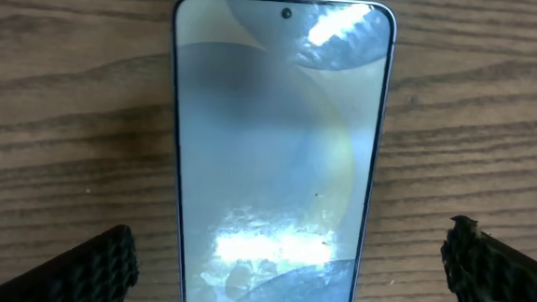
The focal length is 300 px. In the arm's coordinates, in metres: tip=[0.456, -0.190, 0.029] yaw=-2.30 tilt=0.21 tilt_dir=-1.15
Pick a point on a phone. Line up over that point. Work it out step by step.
Phone: at (283, 56)
Going straight down, the gripper lands at: (273, 204)
Gap right in the image ≈ 0.003 m
Gap up in the image ≈ 0.056 m
Image right, in the arm's axes = (cos(yaw), sin(yaw)) = (cos(-2.30), sin(-2.30)) = (-0.666, -0.746)
Image up, in the arm's axes = (-sin(yaw), cos(yaw)) = (0.746, -0.666)
Move = gap right · image right + gap up · image up = 0.003 · (-0.666, -0.746) + 0.056 · (0.746, -0.666) = (0.040, -0.040) m
New position = tip + move = (0.456, -0.190) + (0.040, -0.040) = (0.496, -0.230) m
Distance to move = √(0.040² + (-0.040)²) = 0.057 m
Lined up before moving (within 0.02 m)? 0.057 ≥ 0.02, so no
